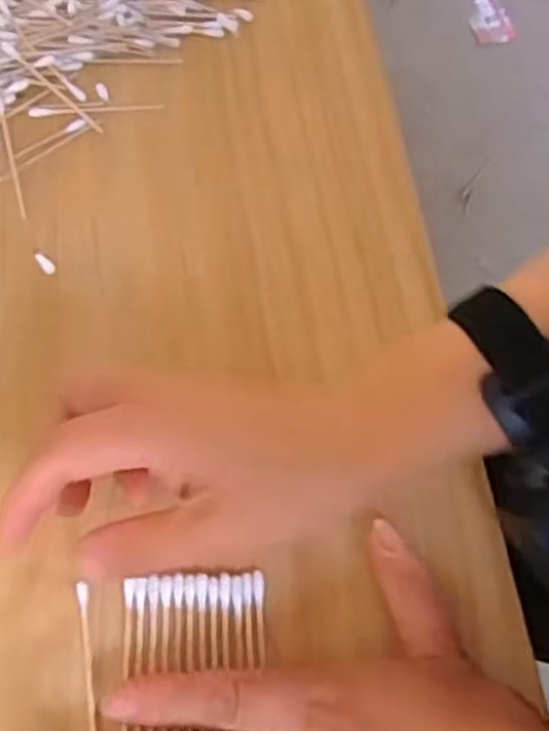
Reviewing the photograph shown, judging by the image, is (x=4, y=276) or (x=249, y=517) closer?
(x=249, y=517)

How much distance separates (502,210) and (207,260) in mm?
713

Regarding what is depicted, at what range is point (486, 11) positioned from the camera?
1089 mm

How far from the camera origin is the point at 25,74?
39.6 cm

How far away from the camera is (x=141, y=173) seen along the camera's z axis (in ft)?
1.288

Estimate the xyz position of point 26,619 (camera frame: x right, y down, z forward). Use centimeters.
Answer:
(-9.5, 9.2, 33.6)

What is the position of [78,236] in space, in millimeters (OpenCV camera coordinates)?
(-93, -62, 380)

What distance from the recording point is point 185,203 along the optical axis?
38.9 centimetres

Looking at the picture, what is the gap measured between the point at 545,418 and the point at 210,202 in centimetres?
18.9

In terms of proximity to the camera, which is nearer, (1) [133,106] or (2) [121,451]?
(2) [121,451]

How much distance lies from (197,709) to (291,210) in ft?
0.680

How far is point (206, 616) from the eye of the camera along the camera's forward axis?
0.338 metres

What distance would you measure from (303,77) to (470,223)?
2.010ft

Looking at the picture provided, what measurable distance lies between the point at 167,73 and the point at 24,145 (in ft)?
0.279

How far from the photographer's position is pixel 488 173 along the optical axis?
1.016m

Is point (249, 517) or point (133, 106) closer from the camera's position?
point (249, 517)

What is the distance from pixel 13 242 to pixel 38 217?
0.66 inches

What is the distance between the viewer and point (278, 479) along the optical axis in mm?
287

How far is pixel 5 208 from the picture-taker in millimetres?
382

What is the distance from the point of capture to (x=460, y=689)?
300mm

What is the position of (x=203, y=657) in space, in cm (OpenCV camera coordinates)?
(-2.7, 10.2, 33.2)
